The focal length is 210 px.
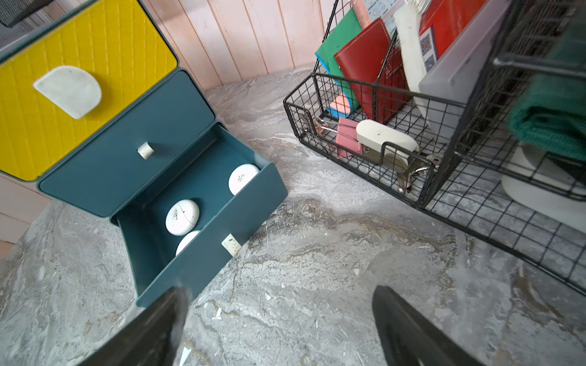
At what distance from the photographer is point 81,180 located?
0.219 meters

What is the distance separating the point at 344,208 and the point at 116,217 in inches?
11.83

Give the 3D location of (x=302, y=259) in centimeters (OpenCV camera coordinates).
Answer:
(2.4, 8.2, 22.9)

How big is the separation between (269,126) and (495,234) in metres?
0.320

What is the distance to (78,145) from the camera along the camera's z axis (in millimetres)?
204

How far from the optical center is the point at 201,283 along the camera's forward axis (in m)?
0.242

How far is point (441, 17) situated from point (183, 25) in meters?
0.526

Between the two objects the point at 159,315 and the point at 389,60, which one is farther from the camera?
the point at 389,60

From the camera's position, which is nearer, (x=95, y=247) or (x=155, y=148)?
(x=155, y=148)

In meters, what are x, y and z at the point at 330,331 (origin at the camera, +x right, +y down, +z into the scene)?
(0.045, 0.129, 0.186)

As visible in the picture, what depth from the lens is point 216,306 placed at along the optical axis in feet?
0.769

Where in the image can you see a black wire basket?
(359, 152)

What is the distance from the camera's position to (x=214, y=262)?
24.0cm

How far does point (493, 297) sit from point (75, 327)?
1.607 feet

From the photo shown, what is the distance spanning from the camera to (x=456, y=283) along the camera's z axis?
0.568 feet

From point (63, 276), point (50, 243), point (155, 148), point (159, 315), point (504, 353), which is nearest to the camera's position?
point (159, 315)

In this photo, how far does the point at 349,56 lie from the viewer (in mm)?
249

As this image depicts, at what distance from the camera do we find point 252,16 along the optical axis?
43.5cm
